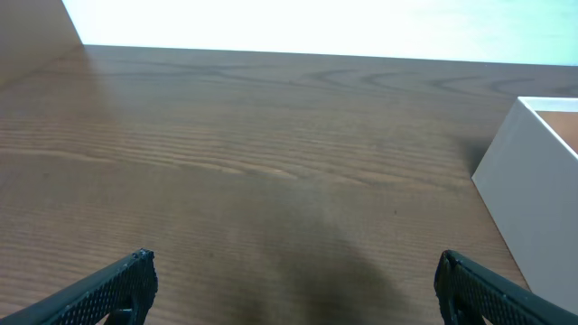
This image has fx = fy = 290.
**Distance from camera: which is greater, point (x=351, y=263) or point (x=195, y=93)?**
Point (x=195, y=93)

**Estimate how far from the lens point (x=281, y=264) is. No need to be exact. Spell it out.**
Twenty-five centimetres

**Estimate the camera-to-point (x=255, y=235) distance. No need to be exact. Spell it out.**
Twenty-seven centimetres

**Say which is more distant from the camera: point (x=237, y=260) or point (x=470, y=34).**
Point (x=470, y=34)

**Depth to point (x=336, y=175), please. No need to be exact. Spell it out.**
Thirty-three centimetres

